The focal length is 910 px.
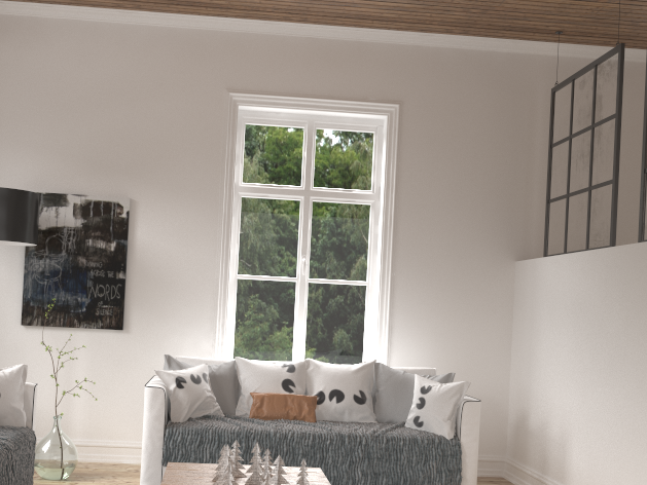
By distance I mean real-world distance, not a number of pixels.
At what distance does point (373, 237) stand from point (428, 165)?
639 millimetres

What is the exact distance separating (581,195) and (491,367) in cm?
144

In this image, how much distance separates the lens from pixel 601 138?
18.1 ft

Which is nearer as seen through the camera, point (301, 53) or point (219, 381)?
point (219, 381)

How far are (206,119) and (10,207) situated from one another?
1.53m

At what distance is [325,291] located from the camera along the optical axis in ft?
21.6

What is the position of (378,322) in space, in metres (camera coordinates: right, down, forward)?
(0.38, 0.56, 6.43)

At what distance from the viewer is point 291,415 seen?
17.8ft

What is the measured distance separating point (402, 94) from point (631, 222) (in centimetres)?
189

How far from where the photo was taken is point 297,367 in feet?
18.7

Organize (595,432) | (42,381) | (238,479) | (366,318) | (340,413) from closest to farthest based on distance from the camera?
(238,479) → (595,432) → (340,413) → (42,381) → (366,318)

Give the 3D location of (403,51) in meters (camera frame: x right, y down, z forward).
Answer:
(0.56, -1.34, 6.56)

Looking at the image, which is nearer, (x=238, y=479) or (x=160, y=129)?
(x=238, y=479)

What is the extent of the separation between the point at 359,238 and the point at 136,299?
165 cm

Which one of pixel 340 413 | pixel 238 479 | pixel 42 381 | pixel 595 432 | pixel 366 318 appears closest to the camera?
pixel 238 479

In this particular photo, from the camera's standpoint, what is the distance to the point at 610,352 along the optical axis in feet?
16.0

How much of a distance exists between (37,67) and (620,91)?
12.4 feet

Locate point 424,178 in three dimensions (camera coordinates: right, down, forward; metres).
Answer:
(0.71, -0.45, 6.51)

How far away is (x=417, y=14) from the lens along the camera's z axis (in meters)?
6.13

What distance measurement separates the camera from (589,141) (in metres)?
5.68

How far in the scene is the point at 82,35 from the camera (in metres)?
6.31

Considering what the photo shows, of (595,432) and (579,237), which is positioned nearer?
(595,432)

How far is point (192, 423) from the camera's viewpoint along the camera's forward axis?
5.14 meters
